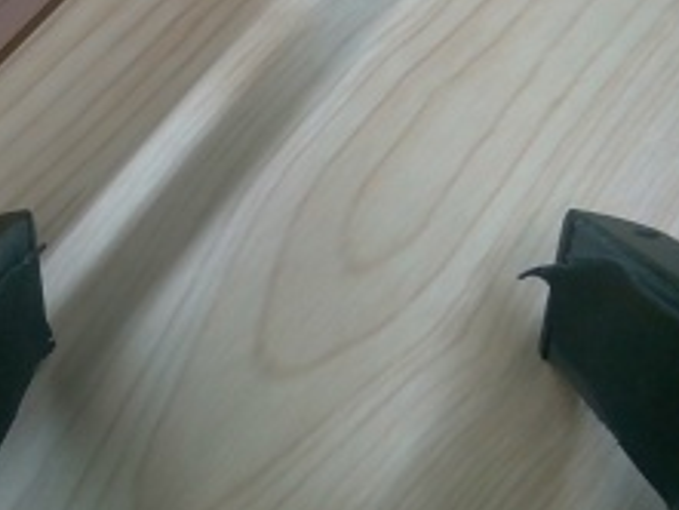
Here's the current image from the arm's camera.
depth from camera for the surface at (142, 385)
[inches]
4.0in.
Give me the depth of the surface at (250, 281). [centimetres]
10.8cm.
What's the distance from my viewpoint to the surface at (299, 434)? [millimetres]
101mm.
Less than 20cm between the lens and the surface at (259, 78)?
Yes.
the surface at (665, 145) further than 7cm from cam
Yes.
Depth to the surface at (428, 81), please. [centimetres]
12.3cm.
